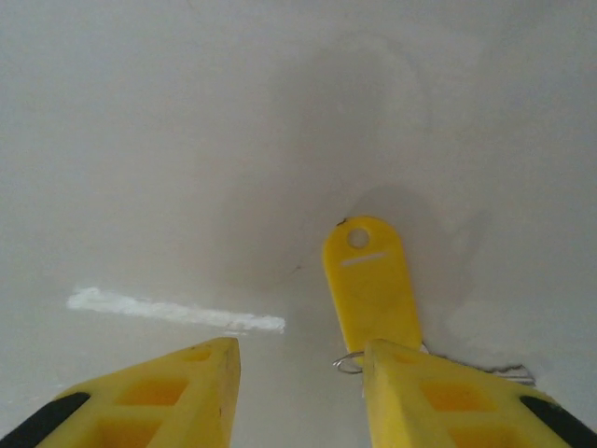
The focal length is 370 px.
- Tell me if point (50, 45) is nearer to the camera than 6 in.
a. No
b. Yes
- b
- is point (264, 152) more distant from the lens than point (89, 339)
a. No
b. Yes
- a
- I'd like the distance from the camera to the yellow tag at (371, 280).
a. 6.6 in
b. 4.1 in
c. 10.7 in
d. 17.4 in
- b
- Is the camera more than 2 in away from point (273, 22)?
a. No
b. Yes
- b
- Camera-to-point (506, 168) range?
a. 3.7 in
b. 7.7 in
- a
